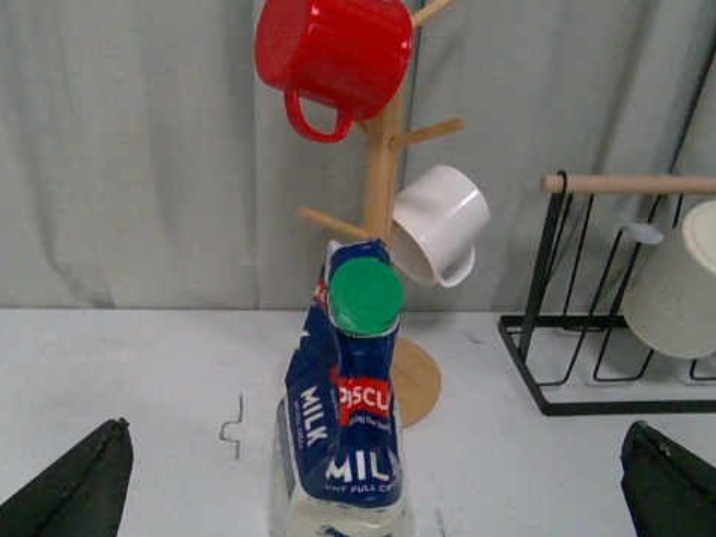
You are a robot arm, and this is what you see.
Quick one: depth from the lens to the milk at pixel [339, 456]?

25.4 centimeters.

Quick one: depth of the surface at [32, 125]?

46.8 centimeters.

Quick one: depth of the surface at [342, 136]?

37.6 centimeters.

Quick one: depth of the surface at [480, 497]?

41.6 centimeters.

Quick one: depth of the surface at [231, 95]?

47.0 centimeters.

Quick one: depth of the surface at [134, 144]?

47.5 centimeters.

